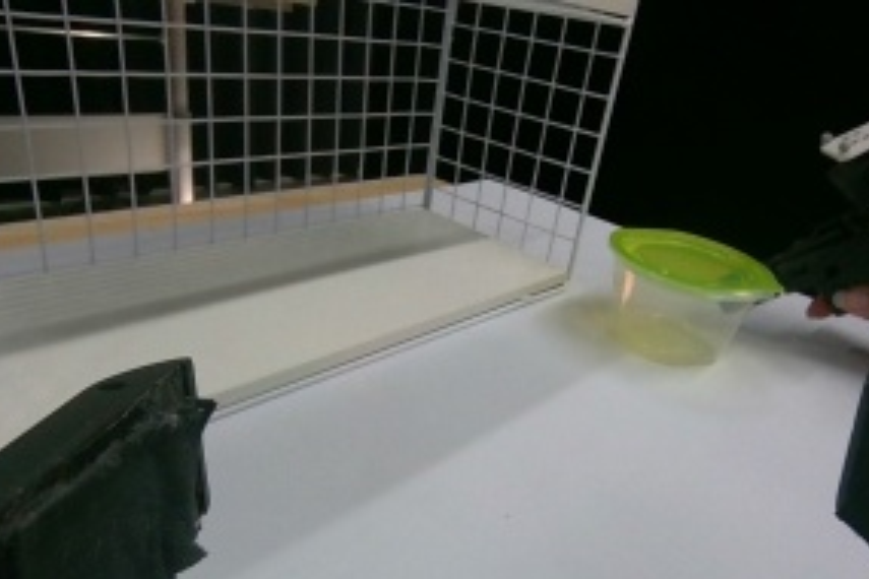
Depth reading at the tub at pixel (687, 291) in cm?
38.5 cm
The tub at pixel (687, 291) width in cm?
9.2 cm
